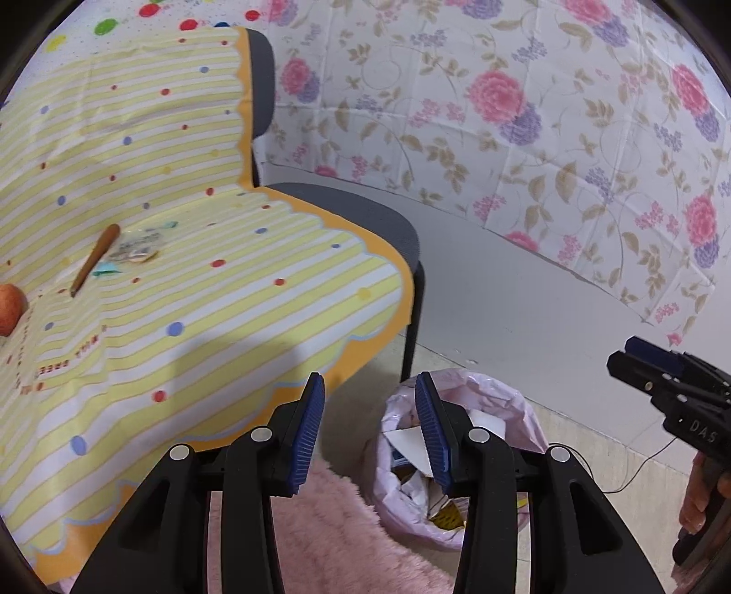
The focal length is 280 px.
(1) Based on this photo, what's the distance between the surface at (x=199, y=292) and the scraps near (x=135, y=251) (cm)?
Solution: 14.6
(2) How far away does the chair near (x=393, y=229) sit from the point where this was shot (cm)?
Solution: 33.3
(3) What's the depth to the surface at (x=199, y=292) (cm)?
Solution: 21.9
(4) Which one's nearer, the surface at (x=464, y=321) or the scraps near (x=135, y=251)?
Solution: scraps near (x=135, y=251)
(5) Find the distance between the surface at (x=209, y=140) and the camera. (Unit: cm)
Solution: 35.1
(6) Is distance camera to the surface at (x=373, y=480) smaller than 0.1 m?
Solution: no
